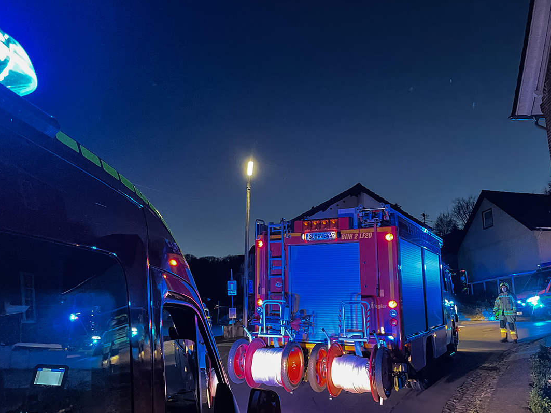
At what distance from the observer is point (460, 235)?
3954 cm

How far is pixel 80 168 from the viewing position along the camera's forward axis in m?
1.72

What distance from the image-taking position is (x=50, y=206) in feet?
4.98

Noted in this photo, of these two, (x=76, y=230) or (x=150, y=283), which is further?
(x=150, y=283)

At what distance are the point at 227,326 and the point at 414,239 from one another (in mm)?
12725

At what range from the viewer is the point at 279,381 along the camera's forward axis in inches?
262

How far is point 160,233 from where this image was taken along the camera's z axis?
223 cm

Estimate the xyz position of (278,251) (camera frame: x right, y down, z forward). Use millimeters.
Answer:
(58, 820, 8023)

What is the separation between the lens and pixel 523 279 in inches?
1148

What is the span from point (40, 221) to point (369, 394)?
7413 millimetres

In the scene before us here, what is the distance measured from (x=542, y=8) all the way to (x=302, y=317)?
926cm

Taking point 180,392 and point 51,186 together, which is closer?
point 51,186

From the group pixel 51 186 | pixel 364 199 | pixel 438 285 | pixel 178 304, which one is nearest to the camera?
pixel 51 186

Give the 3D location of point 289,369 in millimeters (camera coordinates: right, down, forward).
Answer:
(213, 2476, 6681)

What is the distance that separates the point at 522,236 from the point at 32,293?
109 ft

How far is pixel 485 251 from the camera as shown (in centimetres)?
3391

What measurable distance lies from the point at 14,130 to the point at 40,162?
0.13 meters

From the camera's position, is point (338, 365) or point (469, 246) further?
point (469, 246)

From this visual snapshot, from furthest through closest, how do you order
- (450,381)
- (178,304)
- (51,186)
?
1. (450,381)
2. (178,304)
3. (51,186)

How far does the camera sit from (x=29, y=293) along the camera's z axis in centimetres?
167

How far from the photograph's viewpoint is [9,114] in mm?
1452

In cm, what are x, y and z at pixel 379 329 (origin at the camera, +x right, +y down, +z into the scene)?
(165, 195, 697)

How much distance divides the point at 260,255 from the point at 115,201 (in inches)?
249
